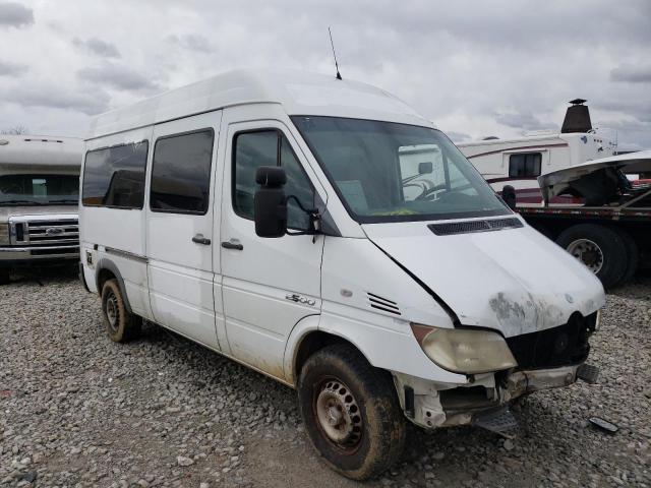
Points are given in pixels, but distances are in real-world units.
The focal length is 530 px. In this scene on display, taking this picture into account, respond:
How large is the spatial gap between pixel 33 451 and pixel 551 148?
13058mm

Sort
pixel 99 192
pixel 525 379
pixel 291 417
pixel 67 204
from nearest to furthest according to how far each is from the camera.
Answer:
pixel 525 379, pixel 291 417, pixel 99 192, pixel 67 204

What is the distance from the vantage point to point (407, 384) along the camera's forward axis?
9.37 ft

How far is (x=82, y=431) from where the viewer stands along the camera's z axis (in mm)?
3959

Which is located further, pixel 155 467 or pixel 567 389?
pixel 567 389

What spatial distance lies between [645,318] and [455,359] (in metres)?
5.22

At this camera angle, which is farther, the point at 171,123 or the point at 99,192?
the point at 99,192

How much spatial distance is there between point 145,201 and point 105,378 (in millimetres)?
1710

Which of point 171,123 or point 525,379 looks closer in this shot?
point 525,379

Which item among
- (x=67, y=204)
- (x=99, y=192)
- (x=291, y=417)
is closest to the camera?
(x=291, y=417)

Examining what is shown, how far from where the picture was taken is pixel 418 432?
3795 millimetres

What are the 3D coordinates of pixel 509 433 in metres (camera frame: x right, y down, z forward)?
(1.31, 1.36, 3.78)

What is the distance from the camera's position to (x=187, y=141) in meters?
4.51

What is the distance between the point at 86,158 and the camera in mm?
6602

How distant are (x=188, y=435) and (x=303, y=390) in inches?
42.0

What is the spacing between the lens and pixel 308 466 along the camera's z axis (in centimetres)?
344

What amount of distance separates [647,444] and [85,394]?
442cm

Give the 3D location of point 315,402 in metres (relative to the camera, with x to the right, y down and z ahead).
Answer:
(-0.06, 1.02, 3.41)

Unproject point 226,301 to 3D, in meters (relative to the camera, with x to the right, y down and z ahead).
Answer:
(-0.75, 0.44, 4.02)

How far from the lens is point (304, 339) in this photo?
3.48 m

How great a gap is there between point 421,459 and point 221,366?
2.33 metres

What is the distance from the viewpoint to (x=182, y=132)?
4.58 meters

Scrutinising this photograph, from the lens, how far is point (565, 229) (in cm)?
922
